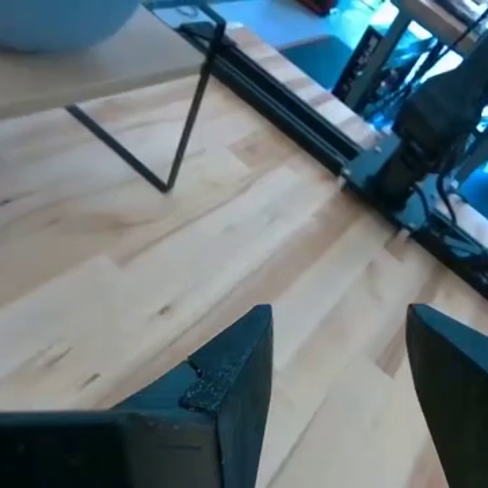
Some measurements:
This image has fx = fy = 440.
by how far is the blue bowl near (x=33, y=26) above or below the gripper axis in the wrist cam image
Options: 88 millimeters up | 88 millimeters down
88 millimeters up
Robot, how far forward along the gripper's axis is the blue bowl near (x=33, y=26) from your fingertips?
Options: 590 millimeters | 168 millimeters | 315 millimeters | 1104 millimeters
168 millimeters
